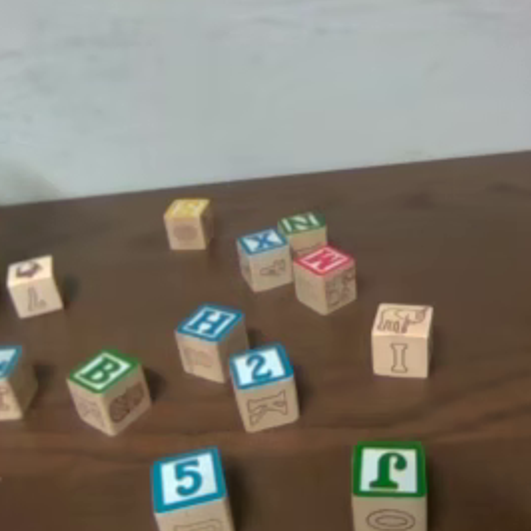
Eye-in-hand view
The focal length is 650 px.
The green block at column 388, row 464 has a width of one inch.
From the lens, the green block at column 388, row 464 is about eleven inches away.
